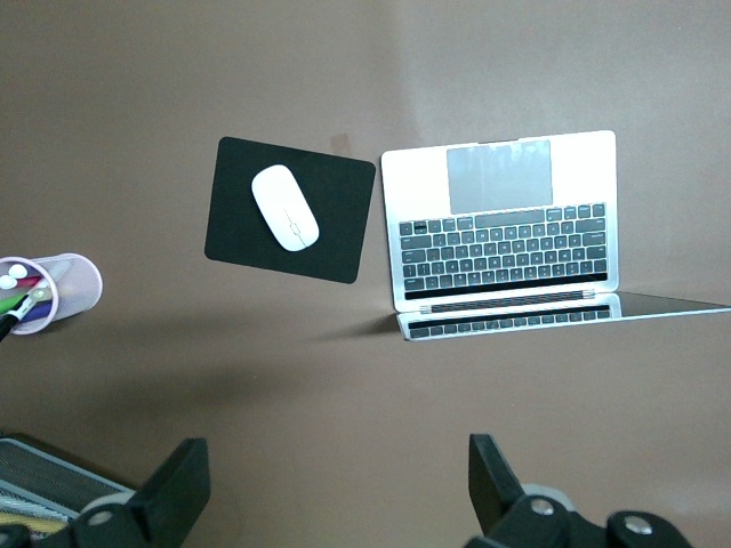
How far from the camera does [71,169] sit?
0.58 m

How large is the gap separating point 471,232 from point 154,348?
458 millimetres

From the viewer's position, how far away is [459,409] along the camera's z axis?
618mm

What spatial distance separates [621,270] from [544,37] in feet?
1.05

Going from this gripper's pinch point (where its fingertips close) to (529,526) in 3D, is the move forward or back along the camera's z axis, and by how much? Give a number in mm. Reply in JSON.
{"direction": "back", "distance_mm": 67}

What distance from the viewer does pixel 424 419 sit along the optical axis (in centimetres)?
62.0

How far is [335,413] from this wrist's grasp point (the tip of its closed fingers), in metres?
0.47

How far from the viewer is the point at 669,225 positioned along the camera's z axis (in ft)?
1.92

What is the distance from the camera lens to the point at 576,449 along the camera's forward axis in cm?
62.5

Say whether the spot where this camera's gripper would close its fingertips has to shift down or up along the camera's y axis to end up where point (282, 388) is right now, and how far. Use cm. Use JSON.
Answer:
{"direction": "down", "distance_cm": 9.1}

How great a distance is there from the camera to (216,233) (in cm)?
58.7

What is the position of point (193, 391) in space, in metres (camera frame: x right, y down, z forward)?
(-0.245, 0.157, 0.615)

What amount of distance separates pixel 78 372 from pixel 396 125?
55.3 centimetres

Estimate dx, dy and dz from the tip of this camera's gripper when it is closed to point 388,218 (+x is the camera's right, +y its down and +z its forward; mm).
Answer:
(36, -141, 413)

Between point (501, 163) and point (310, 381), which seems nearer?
point (501, 163)

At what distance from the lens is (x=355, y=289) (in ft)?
1.96

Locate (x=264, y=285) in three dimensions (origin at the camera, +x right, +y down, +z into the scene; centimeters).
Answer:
(-14.1, 1.0, 59.6)

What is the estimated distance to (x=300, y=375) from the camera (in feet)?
2.01

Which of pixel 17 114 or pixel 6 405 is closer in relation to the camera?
pixel 17 114

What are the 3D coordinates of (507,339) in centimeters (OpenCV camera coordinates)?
(19.0, 8.3, 60.5)

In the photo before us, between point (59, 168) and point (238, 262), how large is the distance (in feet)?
0.86

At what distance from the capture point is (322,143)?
572 millimetres

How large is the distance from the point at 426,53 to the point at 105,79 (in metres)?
0.41

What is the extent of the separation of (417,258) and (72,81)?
19.64 inches

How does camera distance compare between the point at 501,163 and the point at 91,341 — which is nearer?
the point at 501,163
